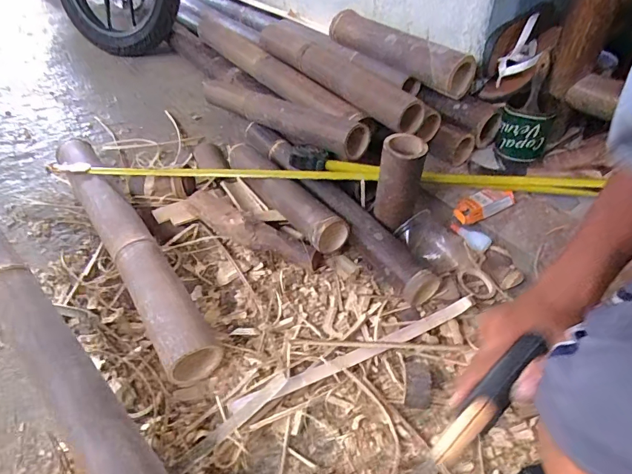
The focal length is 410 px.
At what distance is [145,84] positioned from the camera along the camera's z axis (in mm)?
1149

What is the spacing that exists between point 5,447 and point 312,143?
67.4cm

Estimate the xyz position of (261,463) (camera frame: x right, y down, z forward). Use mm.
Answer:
(-70, 289, 518)

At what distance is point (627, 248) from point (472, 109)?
0.558m

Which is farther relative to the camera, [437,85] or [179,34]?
[179,34]

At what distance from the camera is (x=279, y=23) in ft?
3.724

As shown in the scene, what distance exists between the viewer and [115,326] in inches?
25.97

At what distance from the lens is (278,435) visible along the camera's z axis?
540 mm

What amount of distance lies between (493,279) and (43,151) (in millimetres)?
1074

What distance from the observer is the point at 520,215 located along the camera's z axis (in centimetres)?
75.3

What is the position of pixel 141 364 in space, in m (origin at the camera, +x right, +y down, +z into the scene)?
(-0.263, 0.192, 0.610)

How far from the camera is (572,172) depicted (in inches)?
30.98

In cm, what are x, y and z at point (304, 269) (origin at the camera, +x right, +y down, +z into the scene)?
(-2.0, 5.8, 72.9)

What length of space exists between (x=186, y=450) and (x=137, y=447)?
92 millimetres

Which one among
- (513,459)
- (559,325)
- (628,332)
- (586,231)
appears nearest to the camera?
(628,332)

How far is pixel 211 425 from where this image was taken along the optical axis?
1.815ft

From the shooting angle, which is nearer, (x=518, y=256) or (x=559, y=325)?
(x=559, y=325)

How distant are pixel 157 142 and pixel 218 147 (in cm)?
14.9

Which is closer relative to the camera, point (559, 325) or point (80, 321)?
point (559, 325)

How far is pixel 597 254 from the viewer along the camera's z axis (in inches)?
15.52

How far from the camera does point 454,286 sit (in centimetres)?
68.2

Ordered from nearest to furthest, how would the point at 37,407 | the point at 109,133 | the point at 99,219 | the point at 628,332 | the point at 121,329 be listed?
the point at 628,332
the point at 37,407
the point at 121,329
the point at 99,219
the point at 109,133
